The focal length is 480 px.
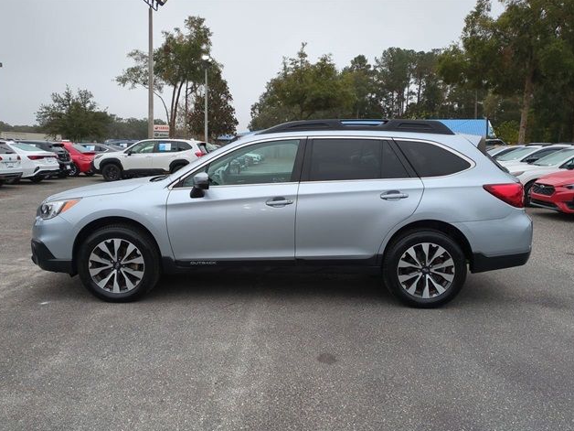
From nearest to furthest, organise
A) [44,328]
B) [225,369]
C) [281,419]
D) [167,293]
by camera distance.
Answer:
[281,419]
[225,369]
[44,328]
[167,293]

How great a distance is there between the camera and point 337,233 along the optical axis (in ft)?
14.9

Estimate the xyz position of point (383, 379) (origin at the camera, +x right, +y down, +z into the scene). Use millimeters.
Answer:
(658, 1117, 3250)

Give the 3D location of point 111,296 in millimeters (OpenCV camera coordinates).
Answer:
(-1721, 791, 4670)

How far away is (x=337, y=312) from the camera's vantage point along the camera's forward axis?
4.51 meters

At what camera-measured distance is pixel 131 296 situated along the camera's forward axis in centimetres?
467

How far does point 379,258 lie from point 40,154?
14685 mm

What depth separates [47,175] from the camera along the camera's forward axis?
645 inches

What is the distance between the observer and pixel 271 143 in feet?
15.7

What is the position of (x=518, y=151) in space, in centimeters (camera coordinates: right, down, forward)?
(694, -192, 1428)

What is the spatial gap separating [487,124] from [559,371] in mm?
44025

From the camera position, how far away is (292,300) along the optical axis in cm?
484

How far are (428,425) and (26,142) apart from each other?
18.9 meters

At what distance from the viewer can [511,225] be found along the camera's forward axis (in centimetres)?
454

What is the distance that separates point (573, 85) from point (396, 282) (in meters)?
35.7

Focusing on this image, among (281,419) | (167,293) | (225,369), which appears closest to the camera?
(281,419)

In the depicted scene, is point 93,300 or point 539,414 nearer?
point 539,414

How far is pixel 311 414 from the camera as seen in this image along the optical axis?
2.84 meters

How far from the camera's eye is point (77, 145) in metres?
21.6

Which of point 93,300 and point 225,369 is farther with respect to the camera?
point 93,300

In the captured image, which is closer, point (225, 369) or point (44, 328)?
point (225, 369)

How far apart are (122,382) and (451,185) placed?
3.33 meters

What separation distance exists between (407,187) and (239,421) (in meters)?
2.72
